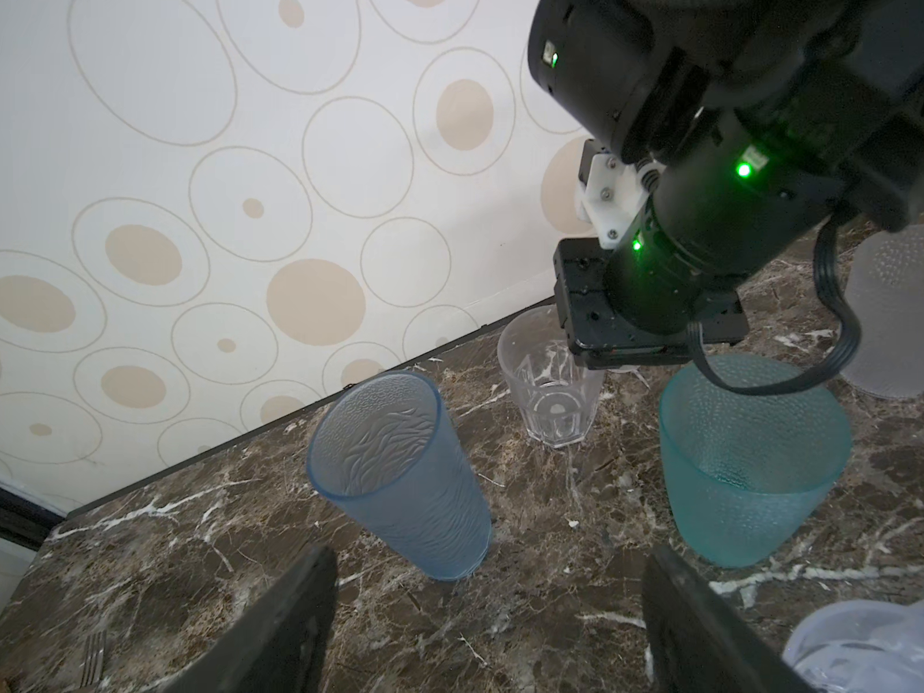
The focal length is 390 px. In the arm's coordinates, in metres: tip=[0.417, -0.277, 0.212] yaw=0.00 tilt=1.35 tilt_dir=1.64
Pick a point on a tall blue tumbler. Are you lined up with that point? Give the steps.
Tall blue tumbler: at (387, 429)
Spot straight below the gripper: below the image
Offset right in the image ~ -0.096 m
Offset up in the image ~ 0.131 m
Image right, in the arm's axes = (cos(yaw), sin(yaw)) = (cos(0.00), sin(0.00)) = (1.000, 0.000)
Image up, in the arm's axes = (-sin(yaw), cos(yaw)) = (0.000, 1.000)
Move = offset right * image right + offset up * image up = -0.096 * (1.000, 0.000) + 0.131 * (0.000, 1.000) = (-0.096, 0.131) m
Goal = tip + move = (0.417, -0.277) + (-0.096, 0.131) = (0.321, -0.146) m
Distance to move = sqrt((-0.096)**2 + 0.131**2) = 0.162 m
Lined up (within 0.02 m)? 0.162 >= 0.02, so no
